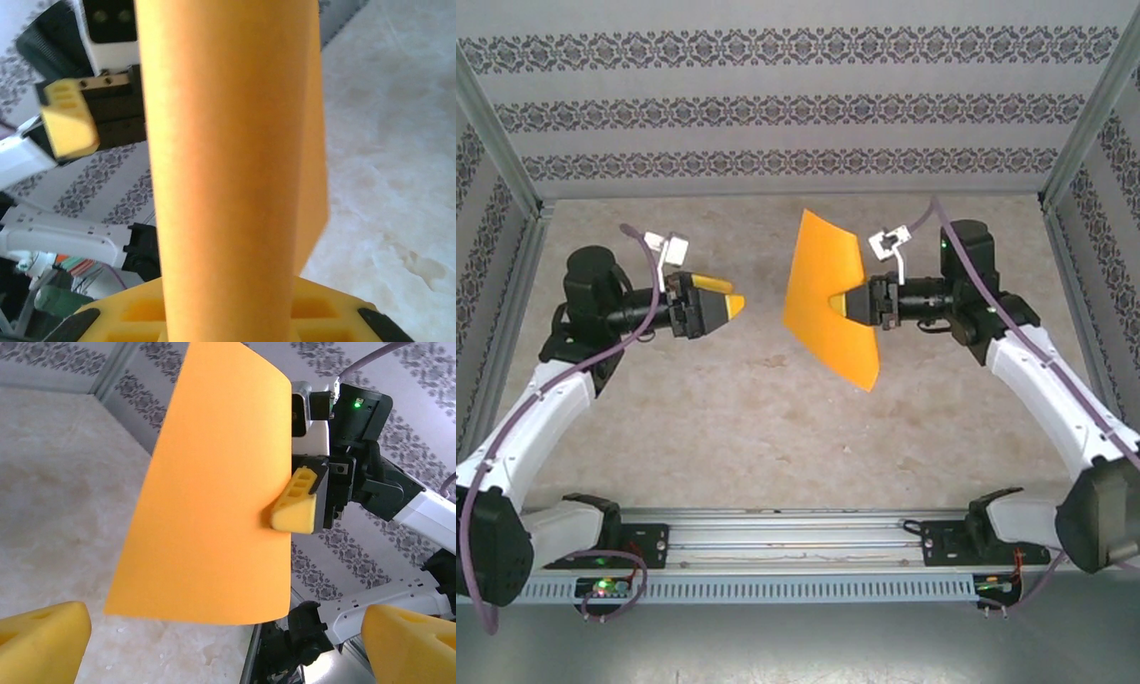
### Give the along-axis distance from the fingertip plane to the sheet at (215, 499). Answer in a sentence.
Only counting the approach direction, the sheet at (215, 499) is forward of the fingertip plane by 9.9 cm.

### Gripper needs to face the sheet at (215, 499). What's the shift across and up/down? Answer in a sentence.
The sideways and vertical offset from the gripper's axis to the sheet at (215, 499) is 0.7 cm to the left and 0.1 cm up.

